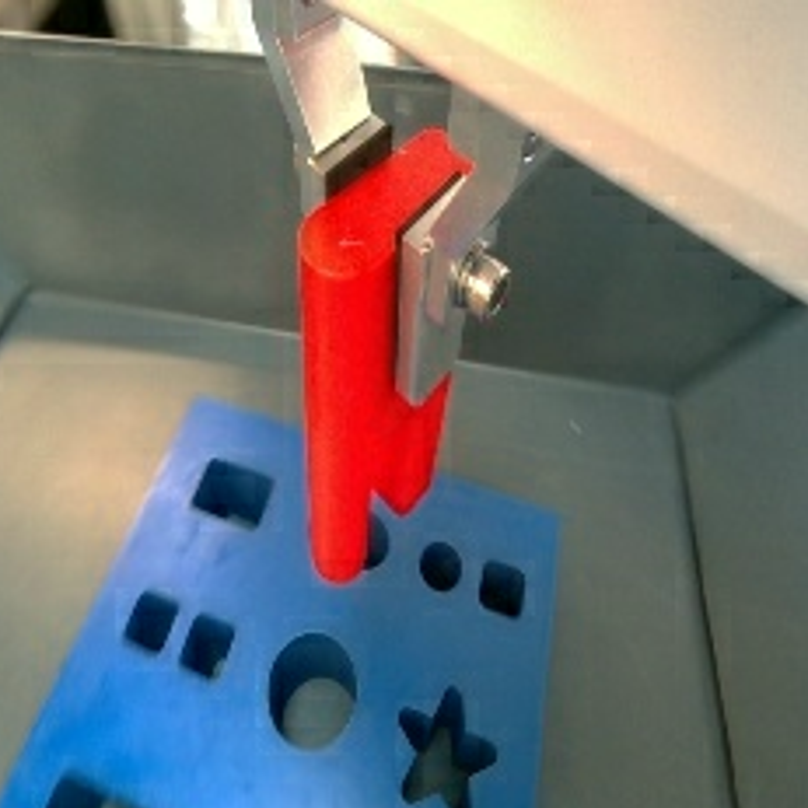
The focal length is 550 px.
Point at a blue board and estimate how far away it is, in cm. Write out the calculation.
Pixel: (180, 746)
Opposite edges: (75, 646), (545, 686)
Size in pixels = sqrt((545 - 75)**2 + (686 - 646)**2) = 472 px
Real size ~ 23.4 cm
Depth = focal length * real size / size in pixels = 550 * 23.4 / 472 = 27.3 cm
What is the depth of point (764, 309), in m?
0.352
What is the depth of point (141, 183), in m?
0.401
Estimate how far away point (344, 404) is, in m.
0.134
